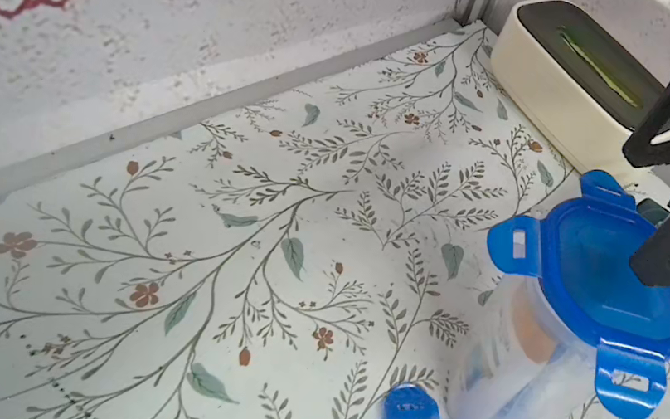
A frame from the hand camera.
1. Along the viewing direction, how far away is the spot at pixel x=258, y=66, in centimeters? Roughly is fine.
Roughly 51 cm from the viewpoint.
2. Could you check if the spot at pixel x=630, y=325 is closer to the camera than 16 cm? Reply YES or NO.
NO
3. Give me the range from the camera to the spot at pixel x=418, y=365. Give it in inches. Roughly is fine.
About 14 in from the camera.
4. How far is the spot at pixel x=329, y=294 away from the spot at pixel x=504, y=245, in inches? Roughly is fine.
I'd say 6 in.
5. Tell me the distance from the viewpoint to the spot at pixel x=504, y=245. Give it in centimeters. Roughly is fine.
Approximately 26 cm.
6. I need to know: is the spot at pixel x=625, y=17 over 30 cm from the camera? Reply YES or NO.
YES
